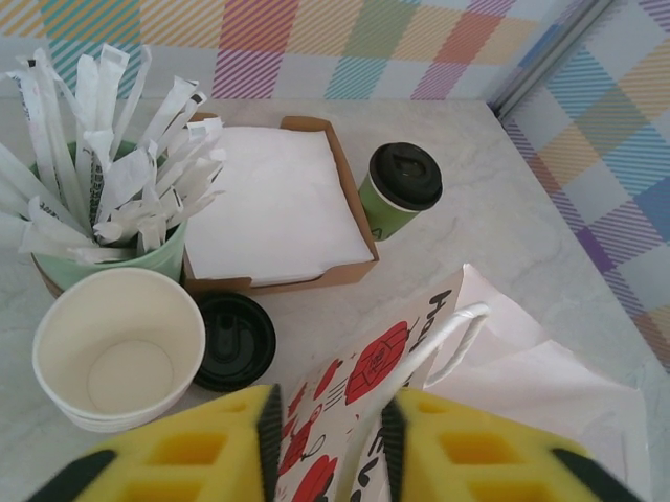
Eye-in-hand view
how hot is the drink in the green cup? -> Can't tell from a photo.
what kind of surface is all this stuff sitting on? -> A pale, marble-look tabletop or counter.
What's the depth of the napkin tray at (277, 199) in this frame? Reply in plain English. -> About 46.6 cm from the camera.
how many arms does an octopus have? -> An octopus has eight arms.
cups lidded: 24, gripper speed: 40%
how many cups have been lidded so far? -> 24 cups have been lidded so far.
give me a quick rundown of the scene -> A yellow gripper is over a light counter, next to a white paper bag with red and black print. Around it are a container of paper-wrapped sticks, a cardboard tray of white napkins, an empty stack of white cups and a green cup with a black lid. Colorful checked walls or panels are behind.
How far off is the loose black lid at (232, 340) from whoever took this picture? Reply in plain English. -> That's 39.3 cm.
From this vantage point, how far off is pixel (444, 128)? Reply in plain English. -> 72.4 cm from the camera.
